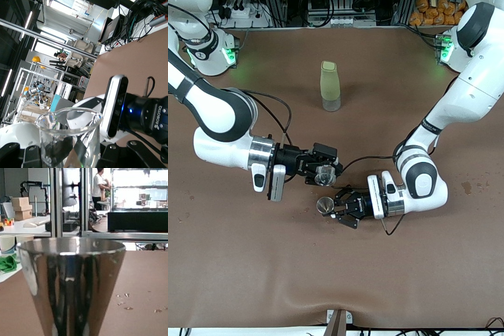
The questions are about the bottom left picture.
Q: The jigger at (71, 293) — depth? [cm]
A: 11.7 cm.
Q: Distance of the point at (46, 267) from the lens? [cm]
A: The point at (46, 267) sits about 11.6 cm away.
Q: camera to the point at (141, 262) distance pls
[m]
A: 1.076 m from the camera.
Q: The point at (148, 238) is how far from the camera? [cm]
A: Looks like 181.6 cm.
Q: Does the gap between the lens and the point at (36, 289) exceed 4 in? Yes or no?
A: Yes
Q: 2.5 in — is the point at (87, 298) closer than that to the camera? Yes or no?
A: No
